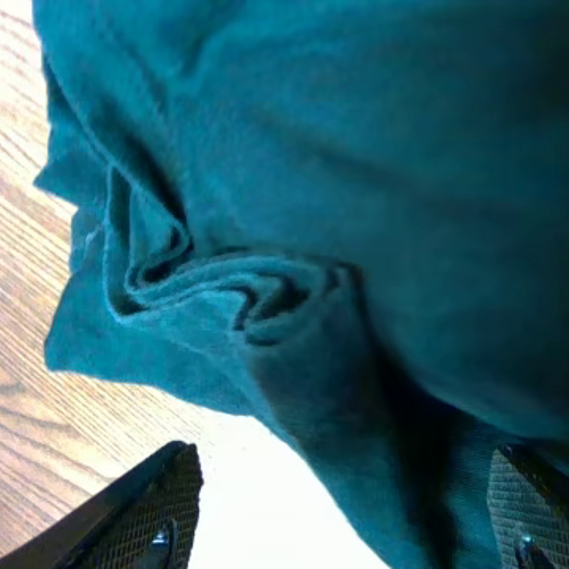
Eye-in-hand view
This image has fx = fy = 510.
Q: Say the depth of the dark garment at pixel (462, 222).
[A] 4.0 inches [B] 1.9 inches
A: A
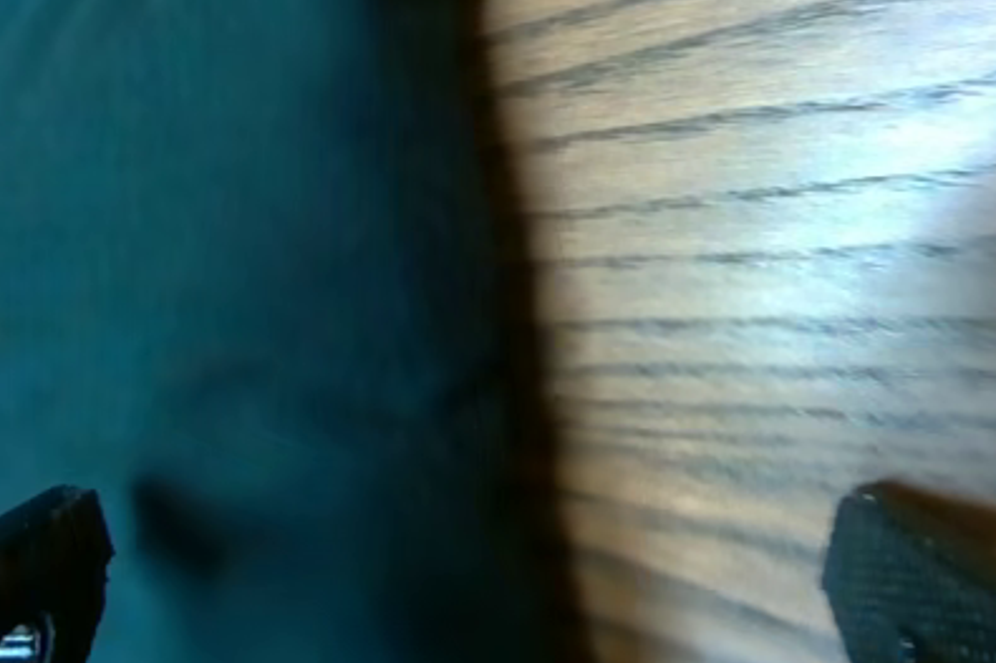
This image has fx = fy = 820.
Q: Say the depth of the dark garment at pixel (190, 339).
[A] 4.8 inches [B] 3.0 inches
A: A
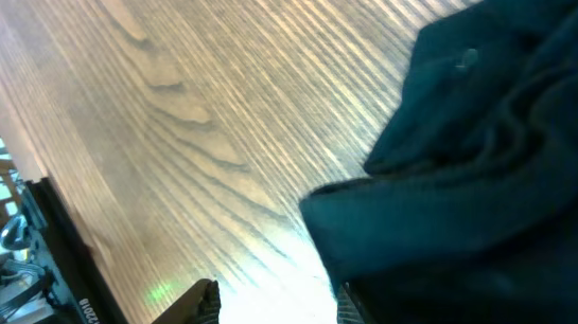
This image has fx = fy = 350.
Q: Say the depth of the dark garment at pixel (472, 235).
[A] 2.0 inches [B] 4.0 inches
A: B
